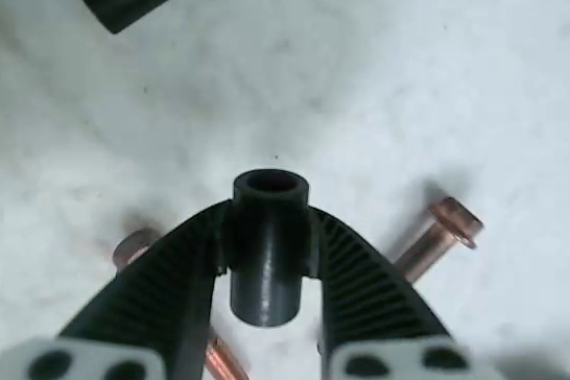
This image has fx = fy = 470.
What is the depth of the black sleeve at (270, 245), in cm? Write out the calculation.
Real size: about 3.9 cm
Edge pixels: (270, 169), (270, 327)
Apparent size = 327 - 169 = 158 px
Depth = focal length * real size / apparent size = 470 * 3.9 / 158 = 11.6 cm
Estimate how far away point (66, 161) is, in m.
0.130
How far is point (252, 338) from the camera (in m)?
0.159
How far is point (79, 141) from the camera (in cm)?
12.9
